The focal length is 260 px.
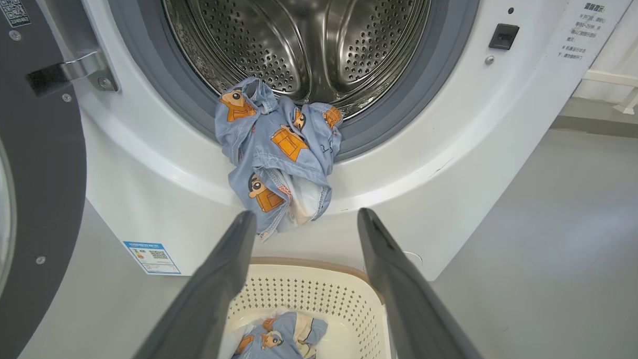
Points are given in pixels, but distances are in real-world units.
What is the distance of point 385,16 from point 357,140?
14.0cm

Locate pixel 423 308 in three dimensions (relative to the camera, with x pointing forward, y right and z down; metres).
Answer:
(0.064, 0.026, 0.032)

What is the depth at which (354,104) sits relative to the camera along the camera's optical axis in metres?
0.335

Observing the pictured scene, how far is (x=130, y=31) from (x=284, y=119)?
171 millimetres

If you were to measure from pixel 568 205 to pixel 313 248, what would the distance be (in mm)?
780

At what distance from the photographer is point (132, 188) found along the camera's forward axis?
1.076 feet

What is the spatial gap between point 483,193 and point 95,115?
48.1 cm

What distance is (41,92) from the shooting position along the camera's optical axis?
0.615 ft

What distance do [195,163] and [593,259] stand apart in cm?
87.9

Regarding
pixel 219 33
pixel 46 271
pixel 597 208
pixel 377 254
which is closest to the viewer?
pixel 377 254

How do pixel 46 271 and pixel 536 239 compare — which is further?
pixel 536 239

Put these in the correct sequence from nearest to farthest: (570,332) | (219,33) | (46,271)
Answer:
(46,271) < (219,33) < (570,332)

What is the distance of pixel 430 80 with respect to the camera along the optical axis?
0.863 ft

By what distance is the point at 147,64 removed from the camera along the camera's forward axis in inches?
9.56

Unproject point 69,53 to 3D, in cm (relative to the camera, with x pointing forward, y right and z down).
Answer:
(21.1, -22.3, -11.3)

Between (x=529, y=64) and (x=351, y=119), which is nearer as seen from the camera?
(x=529, y=64)

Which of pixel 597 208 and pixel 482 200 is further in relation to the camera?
pixel 597 208

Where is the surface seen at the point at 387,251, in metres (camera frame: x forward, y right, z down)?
(0.081, 0.021, 0.022)

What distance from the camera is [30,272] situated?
20.3 cm

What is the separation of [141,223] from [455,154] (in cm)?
44.4

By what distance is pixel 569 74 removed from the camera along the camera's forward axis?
0.797 feet

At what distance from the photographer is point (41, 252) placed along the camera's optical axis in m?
0.210

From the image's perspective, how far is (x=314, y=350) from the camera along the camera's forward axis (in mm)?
440
